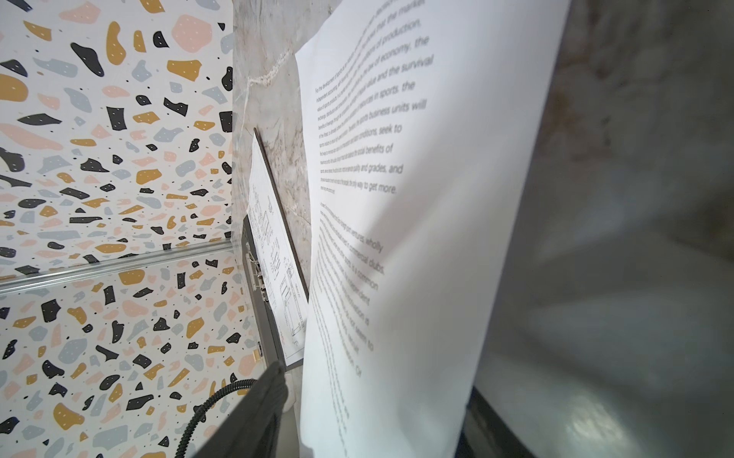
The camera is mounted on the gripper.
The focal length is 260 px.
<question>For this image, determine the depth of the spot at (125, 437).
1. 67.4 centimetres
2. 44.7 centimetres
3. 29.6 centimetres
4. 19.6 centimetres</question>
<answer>1</answer>
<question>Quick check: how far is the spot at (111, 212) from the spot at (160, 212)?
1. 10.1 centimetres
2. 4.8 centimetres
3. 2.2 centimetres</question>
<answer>1</answer>
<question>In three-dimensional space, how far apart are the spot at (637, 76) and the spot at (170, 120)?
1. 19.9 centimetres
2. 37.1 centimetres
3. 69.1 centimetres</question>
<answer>3</answer>
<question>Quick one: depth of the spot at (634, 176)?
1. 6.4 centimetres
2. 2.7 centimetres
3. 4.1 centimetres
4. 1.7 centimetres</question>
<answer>1</answer>
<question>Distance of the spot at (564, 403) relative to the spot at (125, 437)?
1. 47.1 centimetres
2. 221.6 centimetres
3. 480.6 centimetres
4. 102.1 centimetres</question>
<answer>4</answer>
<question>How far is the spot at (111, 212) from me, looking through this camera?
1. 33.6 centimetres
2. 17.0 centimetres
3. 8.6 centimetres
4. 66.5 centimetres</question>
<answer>4</answer>
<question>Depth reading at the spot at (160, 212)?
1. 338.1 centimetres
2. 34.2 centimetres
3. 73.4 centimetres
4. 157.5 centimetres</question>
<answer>3</answer>
